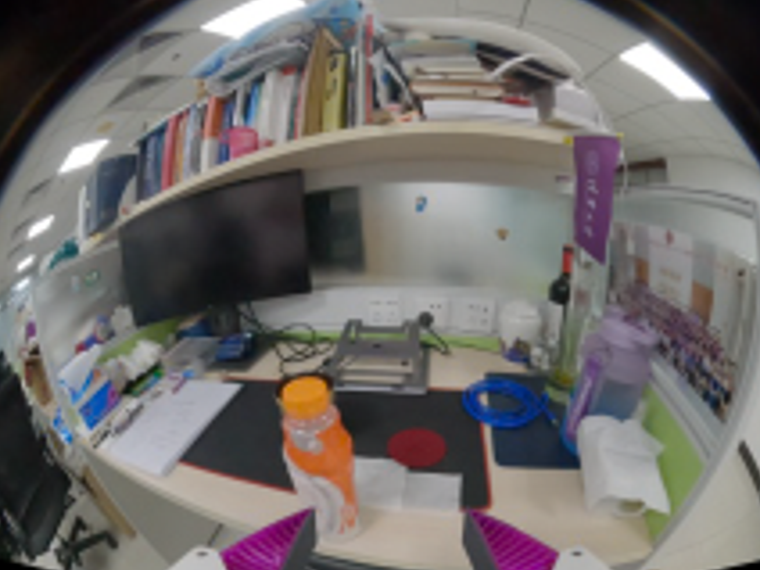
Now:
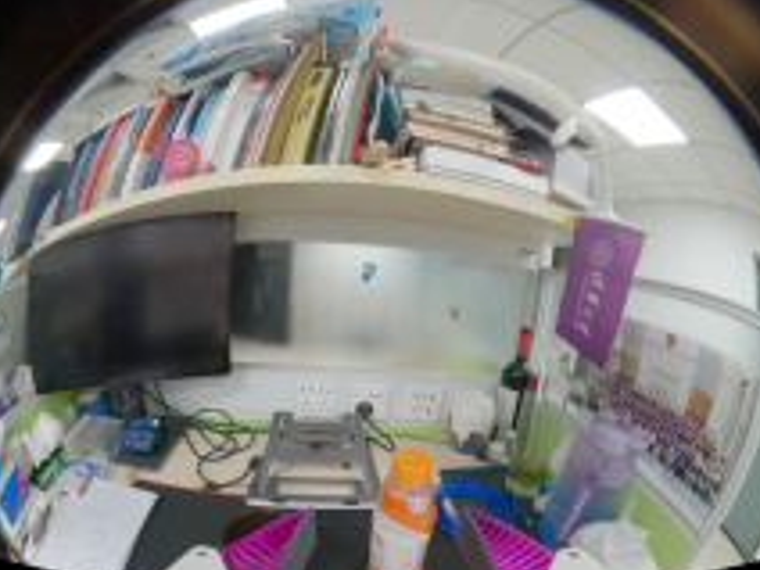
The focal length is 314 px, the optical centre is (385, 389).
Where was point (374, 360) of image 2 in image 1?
[433, 277]
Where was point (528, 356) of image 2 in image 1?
[571, 272]
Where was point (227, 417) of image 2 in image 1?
[310, 330]
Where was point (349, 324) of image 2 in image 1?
[409, 247]
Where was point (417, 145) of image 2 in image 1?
[421, 100]
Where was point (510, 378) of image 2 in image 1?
[556, 292]
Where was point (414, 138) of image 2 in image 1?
[418, 95]
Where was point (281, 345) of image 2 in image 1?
[357, 270]
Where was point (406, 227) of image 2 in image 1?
[447, 164]
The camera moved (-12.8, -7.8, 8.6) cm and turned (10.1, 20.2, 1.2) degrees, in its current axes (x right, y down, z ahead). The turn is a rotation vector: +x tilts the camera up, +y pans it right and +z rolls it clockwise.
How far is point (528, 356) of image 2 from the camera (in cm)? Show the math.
In image 1: (571, 272)
Lens distortion: too large to triangulate
Estimated depth ~ 61.1 cm
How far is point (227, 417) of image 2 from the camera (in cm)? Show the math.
In image 1: (310, 330)
Lens distortion: too large to triangulate
Estimated depth ~ 63.4 cm
